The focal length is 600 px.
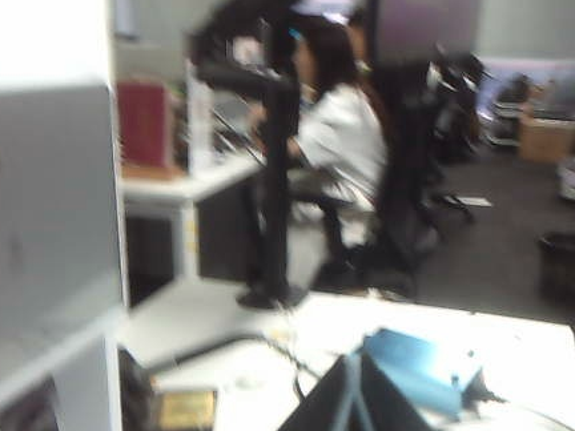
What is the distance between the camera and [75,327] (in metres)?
0.382

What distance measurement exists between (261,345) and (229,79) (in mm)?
379

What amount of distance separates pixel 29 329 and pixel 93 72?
0.476ft

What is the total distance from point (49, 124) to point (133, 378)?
35.0 centimetres

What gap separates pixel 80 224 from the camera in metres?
0.369

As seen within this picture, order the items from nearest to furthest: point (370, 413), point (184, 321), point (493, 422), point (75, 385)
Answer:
point (370, 413), point (75, 385), point (493, 422), point (184, 321)

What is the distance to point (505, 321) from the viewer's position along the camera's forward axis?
82.0 centimetres

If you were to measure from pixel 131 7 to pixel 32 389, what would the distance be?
372.4cm

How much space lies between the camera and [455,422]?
0.622m

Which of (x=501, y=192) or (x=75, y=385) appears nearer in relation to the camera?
(x=75, y=385)

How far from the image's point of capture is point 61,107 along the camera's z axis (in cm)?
33.7

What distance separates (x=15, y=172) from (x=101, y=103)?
0.064 meters

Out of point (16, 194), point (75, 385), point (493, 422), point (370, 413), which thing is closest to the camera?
point (370, 413)

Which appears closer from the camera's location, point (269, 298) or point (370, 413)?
point (370, 413)

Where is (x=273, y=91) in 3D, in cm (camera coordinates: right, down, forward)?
(-1.9, -17.2, 84.2)

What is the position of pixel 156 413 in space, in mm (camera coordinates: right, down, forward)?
(-133, 202, 635)

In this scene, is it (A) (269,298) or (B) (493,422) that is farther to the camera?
(A) (269,298)

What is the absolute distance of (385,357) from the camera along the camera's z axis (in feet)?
2.249

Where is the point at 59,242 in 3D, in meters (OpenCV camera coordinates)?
(-0.127, 0.015, 0.357)

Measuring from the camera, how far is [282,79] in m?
0.841

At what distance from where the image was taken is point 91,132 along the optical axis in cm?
35.7

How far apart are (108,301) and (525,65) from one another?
3850 mm

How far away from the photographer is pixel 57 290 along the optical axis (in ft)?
1.195
